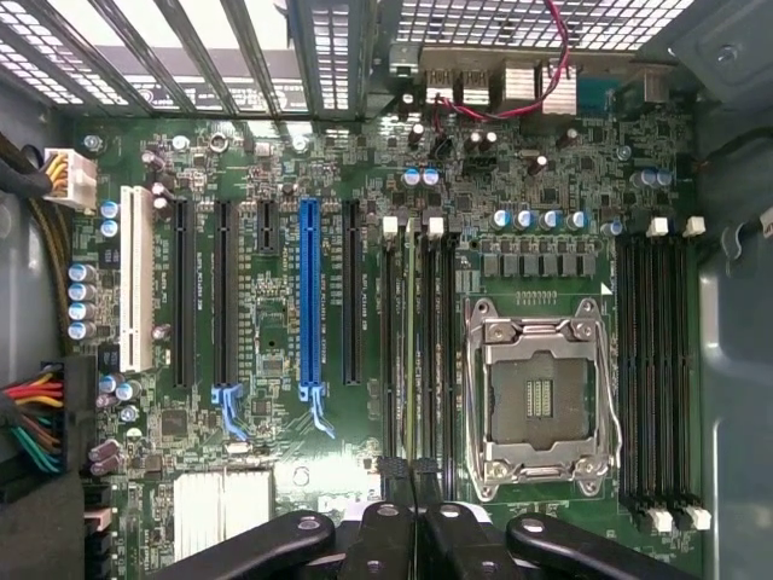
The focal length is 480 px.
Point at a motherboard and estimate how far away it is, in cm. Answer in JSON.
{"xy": [320, 302], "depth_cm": 23.8}
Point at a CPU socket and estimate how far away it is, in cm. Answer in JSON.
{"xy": [538, 389], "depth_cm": 24.4}
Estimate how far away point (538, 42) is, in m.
0.209
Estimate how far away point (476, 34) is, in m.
0.202
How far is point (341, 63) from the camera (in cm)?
18.5
